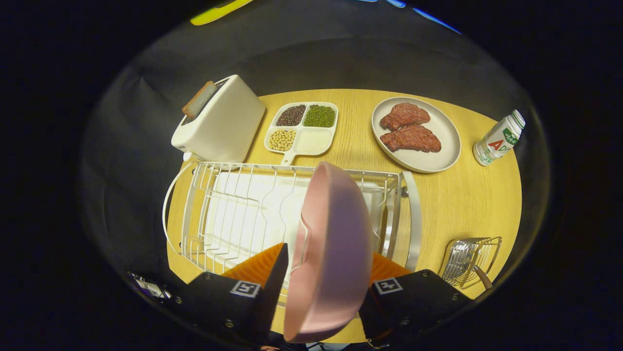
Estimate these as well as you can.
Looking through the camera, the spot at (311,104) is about 36.1 centimetres away.
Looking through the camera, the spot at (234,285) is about 6.1 centimetres away.
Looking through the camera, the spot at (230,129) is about 28.8 centimetres away.
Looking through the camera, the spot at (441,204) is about 22.6 centimetres away.
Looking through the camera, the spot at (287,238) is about 26.7 centimetres away.
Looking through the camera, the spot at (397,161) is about 25.8 centimetres away.
